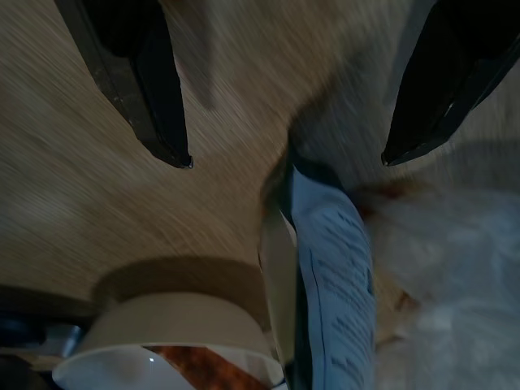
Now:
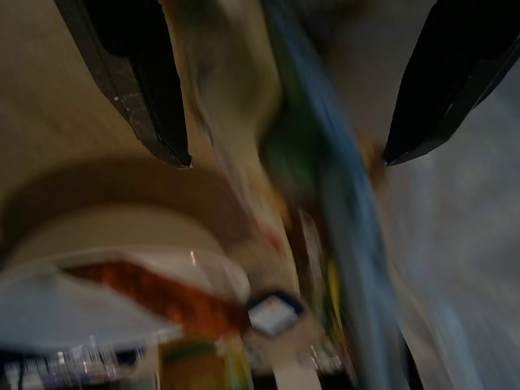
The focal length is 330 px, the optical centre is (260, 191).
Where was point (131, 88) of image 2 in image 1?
on the gripper
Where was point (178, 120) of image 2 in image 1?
on the gripper
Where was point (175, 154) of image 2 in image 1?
on the gripper
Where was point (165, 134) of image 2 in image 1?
on the gripper
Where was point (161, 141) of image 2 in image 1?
on the gripper
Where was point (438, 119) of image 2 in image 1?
on the gripper
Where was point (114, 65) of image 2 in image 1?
on the gripper
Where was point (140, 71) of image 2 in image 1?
on the gripper
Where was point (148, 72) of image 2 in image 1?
on the gripper
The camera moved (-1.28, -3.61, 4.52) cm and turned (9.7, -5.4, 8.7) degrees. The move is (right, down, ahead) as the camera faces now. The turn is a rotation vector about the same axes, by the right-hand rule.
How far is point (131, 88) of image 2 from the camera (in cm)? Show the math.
Same point in image 1: it moves with the camera, so can't triangulate
Estimated depth ≈ 6.3 cm
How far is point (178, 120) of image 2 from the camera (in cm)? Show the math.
Same point in image 1: it moves with the camera, so can't triangulate
Estimated depth ≈ 8.8 cm
